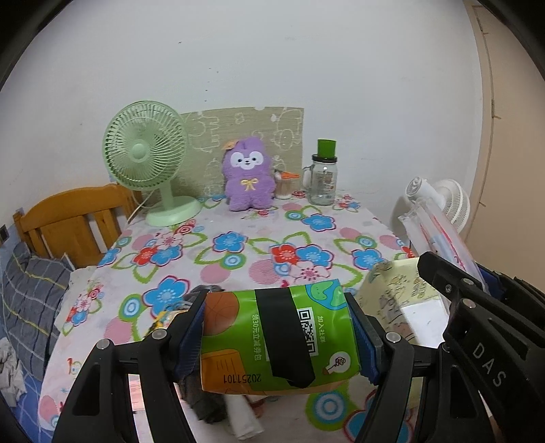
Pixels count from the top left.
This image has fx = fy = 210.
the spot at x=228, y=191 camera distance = 55 centimetres
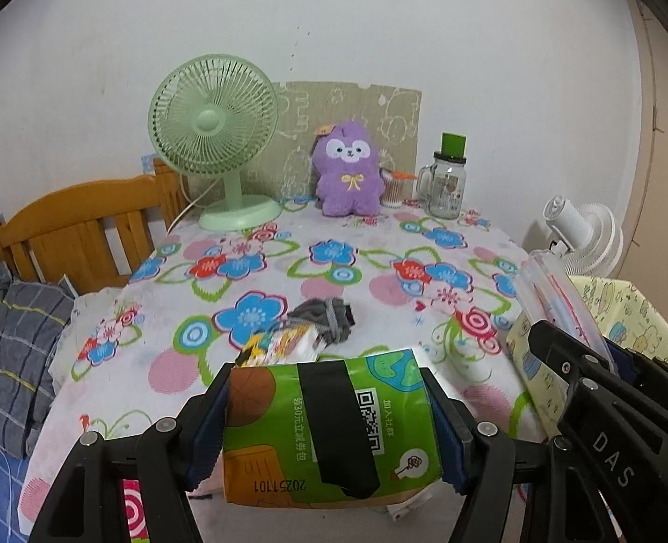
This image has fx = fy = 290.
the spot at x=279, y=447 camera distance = 8 centimetres
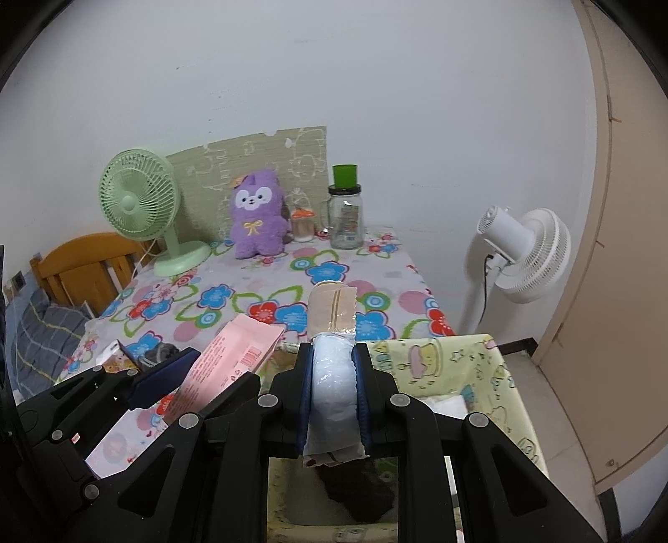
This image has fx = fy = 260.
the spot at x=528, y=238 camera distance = 52 centimetres
